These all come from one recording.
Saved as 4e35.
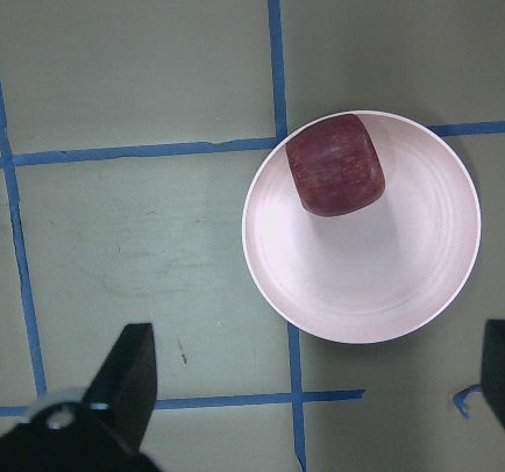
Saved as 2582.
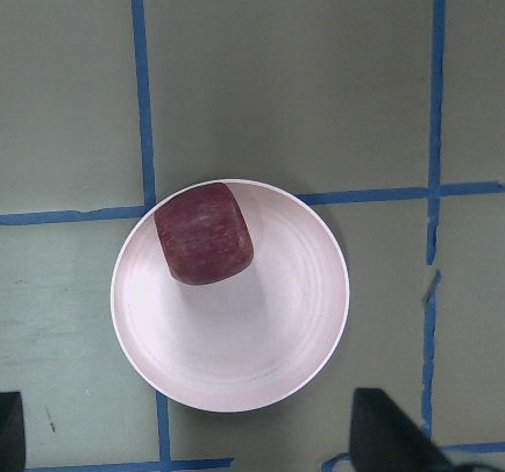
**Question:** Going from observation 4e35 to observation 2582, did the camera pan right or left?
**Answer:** right

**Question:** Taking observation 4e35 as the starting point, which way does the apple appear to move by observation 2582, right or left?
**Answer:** left

